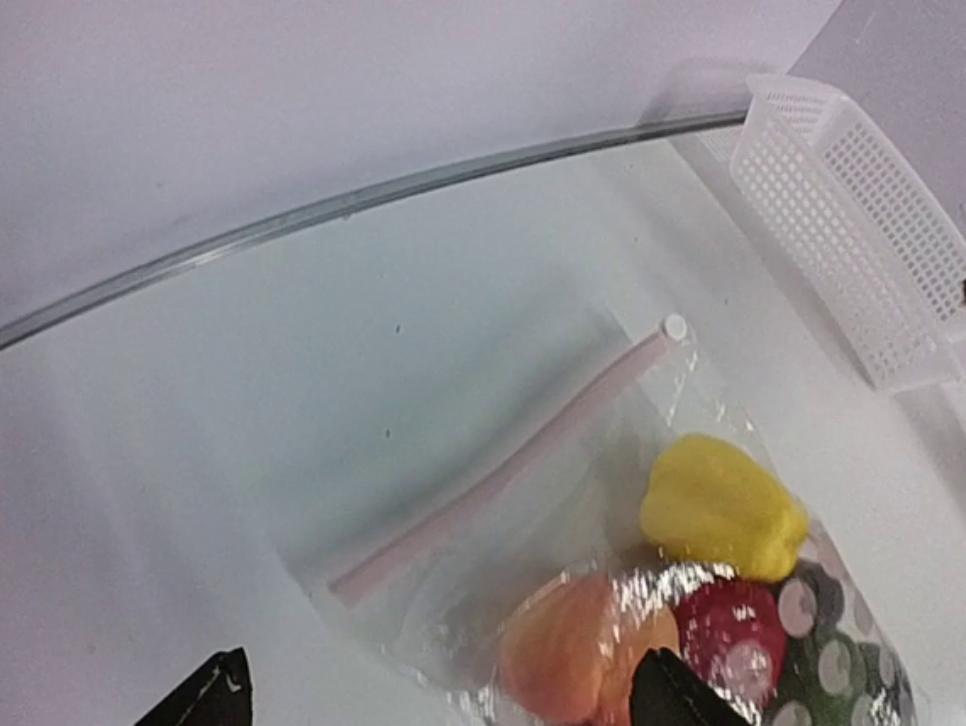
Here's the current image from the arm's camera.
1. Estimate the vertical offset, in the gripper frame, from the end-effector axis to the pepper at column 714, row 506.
7.8 cm down
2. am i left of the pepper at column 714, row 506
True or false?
true
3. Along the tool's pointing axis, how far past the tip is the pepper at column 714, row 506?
15.3 cm
